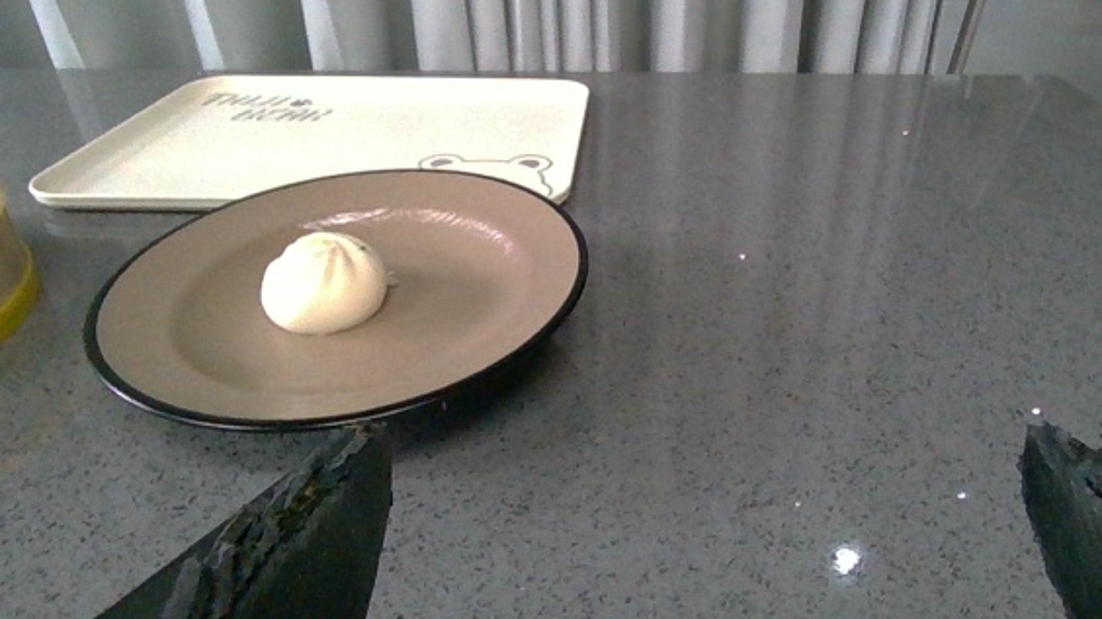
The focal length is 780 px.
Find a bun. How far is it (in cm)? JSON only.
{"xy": [327, 284], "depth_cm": 35.9}
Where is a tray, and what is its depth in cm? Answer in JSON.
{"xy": [315, 125], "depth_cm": 66.4}
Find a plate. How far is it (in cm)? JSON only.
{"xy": [471, 284], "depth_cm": 40.7}
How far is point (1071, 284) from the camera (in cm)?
45.3
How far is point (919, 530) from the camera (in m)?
0.293
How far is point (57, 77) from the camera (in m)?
0.795
